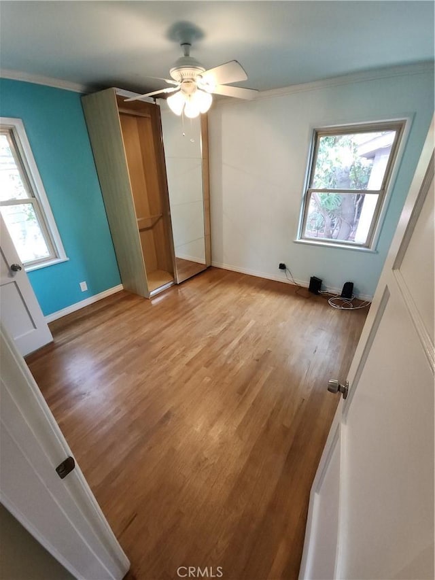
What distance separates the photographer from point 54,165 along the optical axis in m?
2.54

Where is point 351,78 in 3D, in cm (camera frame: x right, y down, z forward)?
(137, -217, 241)

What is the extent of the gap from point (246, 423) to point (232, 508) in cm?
50

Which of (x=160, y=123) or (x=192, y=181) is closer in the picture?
(x=160, y=123)

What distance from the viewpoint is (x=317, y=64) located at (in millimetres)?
2127

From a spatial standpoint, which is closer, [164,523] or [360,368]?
[360,368]

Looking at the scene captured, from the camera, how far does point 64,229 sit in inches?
109

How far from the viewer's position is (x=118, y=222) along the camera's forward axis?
3084mm

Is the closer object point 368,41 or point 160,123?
point 368,41

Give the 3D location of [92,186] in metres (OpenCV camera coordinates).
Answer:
(-1.56, -1.28, 2.92)

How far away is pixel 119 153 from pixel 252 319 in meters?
2.43

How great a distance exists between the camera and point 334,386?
3.10 feet

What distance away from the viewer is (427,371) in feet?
1.26

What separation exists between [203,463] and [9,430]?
1.30 meters

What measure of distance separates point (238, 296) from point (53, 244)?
94.6 inches

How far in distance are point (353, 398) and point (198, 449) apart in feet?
3.79

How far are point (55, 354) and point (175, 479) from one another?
5.82 ft

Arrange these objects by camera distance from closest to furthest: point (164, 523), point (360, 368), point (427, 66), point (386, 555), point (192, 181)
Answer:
point (386, 555), point (360, 368), point (164, 523), point (427, 66), point (192, 181)

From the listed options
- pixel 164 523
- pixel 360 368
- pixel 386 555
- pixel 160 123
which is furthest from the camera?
pixel 160 123

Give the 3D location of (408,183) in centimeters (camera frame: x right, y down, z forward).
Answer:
(199, -110, 244)

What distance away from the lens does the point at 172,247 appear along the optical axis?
3.46 m

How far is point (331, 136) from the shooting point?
277cm

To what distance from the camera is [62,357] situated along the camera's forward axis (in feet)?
7.72
